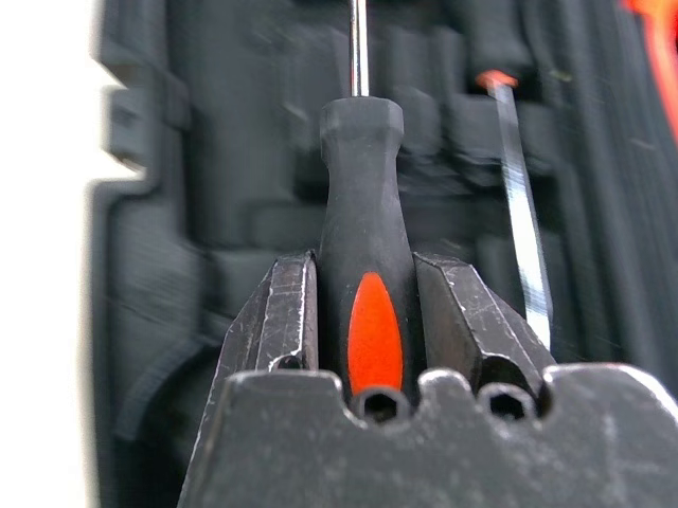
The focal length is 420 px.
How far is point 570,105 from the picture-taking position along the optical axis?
141 mm

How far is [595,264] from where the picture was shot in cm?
12.9

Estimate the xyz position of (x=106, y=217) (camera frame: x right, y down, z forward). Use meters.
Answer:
(-0.065, -0.010, 0.119)

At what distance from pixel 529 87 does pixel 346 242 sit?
3.87 inches

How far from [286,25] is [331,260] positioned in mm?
100

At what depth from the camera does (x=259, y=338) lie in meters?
0.065

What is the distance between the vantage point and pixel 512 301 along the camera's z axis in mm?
126

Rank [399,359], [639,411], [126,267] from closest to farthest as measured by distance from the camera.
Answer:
[639,411], [399,359], [126,267]

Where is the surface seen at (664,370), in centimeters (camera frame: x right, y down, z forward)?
(9.8, 3.6, 12.3)

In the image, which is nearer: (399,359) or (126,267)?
(399,359)

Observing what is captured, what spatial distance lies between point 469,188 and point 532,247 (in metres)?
0.027

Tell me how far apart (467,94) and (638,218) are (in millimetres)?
68

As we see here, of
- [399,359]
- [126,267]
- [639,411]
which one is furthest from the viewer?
[126,267]

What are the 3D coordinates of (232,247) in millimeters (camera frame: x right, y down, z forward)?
(-31, -1, 127)

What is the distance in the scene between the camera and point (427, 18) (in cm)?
14.8

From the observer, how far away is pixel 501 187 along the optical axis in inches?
5.34

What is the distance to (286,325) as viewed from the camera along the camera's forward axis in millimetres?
66

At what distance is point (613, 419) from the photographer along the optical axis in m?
0.045

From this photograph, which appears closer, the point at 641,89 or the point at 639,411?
the point at 639,411

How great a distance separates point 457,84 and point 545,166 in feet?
0.133

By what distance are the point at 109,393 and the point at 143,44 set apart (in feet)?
0.356

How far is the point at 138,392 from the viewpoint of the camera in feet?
0.372
